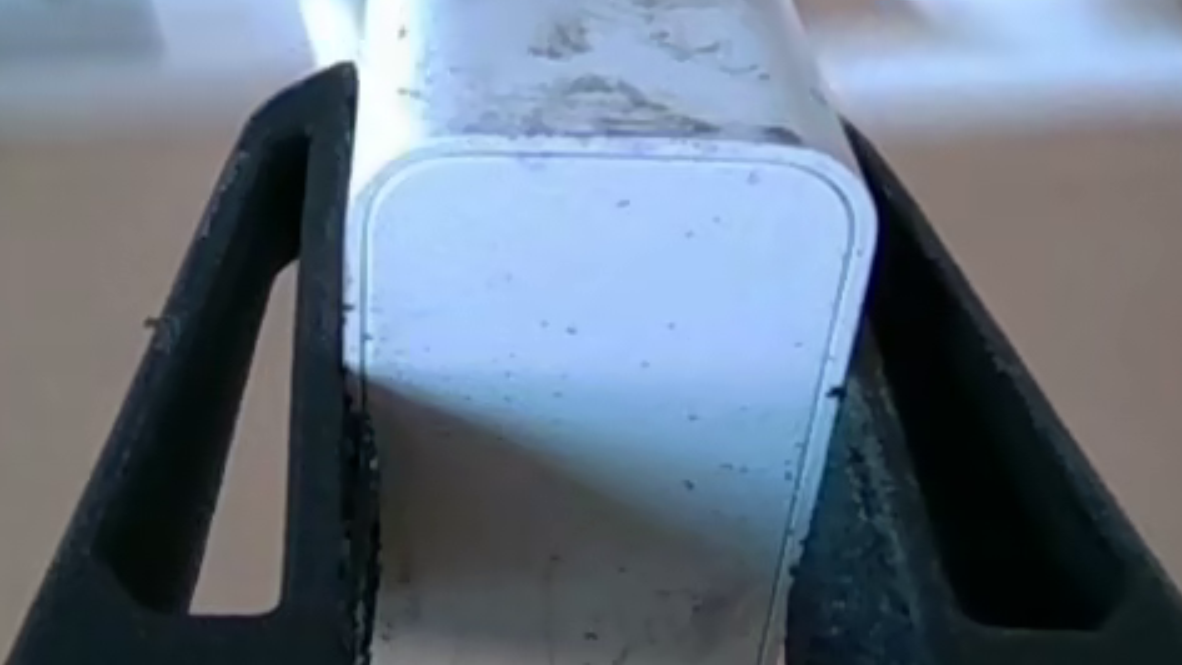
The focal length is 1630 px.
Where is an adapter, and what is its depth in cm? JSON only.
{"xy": [598, 381], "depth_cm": 9.8}
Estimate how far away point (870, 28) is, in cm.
34.7
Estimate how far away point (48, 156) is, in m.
0.273
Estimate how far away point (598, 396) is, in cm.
9.8
